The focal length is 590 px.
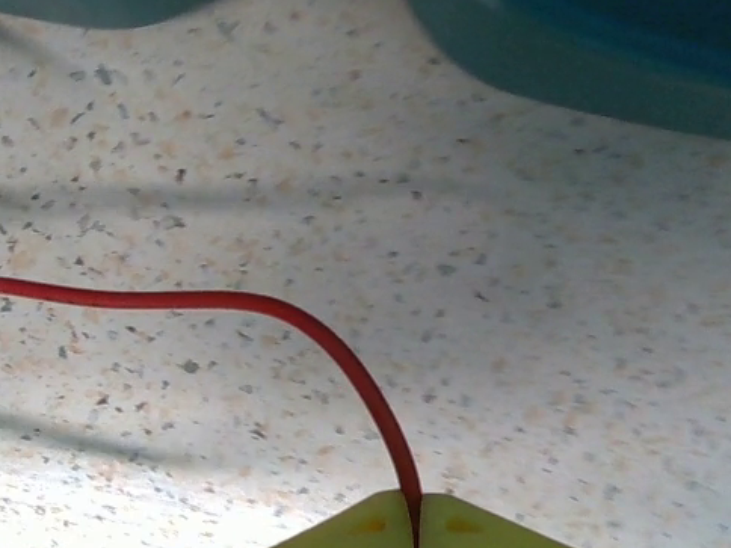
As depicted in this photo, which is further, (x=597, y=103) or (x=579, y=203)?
(x=579, y=203)

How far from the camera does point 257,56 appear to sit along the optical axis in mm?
153

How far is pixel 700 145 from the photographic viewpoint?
0.16 metres

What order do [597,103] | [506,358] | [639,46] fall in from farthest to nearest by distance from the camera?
[506,358] > [597,103] > [639,46]

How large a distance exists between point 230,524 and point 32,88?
0.389 feet

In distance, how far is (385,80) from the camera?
6.12 inches

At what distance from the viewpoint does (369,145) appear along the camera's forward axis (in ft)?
0.51

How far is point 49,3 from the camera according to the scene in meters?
0.13

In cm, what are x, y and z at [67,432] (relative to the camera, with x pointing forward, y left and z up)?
(15.1, 7.4, -4.0)

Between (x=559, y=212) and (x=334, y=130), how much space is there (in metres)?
0.06

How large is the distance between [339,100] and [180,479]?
0.346 feet

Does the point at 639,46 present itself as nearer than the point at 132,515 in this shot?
Yes

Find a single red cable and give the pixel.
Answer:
[302,317]

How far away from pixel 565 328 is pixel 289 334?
0.246 ft

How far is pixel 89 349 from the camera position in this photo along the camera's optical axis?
15.1cm

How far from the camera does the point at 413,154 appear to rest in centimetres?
15.6

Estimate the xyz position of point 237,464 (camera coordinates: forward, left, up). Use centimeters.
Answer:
(15.4, 3.3, -5.0)

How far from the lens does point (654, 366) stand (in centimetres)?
16.2
